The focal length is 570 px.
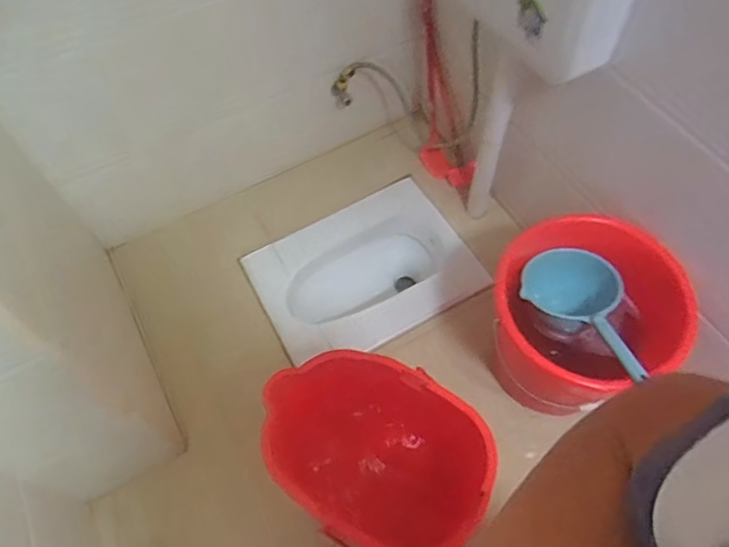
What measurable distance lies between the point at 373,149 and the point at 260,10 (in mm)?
480

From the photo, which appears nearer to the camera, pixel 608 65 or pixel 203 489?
pixel 608 65

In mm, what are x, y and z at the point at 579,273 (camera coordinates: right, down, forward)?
(444, 1, 1171)

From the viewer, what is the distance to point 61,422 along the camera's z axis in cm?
103.8

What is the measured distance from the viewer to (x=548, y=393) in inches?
45.66

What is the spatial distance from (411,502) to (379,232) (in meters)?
0.757

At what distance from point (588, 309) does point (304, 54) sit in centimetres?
98.2

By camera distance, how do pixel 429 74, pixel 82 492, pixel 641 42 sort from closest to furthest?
pixel 641 42, pixel 82 492, pixel 429 74

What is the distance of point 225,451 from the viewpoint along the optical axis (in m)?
1.298

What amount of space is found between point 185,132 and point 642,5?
1062 millimetres

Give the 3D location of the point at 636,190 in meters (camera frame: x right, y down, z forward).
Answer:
(0.562, -0.172, 1.174)

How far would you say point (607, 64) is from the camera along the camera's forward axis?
1.040 meters

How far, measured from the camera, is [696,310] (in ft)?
3.500

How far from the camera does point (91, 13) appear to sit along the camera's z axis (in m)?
1.231

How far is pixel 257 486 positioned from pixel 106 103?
946 millimetres

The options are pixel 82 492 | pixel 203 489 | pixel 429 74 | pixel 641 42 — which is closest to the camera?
pixel 641 42

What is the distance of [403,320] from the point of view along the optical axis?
1422 millimetres

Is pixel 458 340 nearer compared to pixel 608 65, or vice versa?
pixel 608 65

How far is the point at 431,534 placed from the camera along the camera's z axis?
1164 mm

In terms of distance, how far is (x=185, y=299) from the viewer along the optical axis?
147.7 centimetres

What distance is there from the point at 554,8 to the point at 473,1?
0.837 ft

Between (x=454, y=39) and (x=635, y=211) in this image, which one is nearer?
(x=635, y=211)

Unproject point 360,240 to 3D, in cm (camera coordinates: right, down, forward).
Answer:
(-1.2, -9.6, 164.0)
